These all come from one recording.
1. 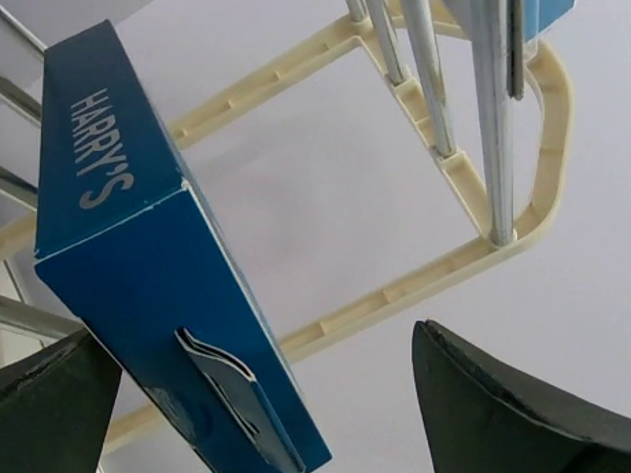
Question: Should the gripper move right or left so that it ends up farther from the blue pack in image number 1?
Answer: right

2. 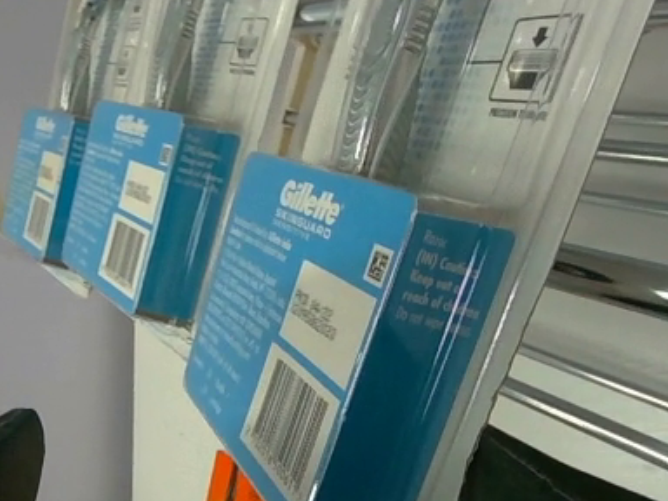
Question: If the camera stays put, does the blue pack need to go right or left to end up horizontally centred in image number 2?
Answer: right

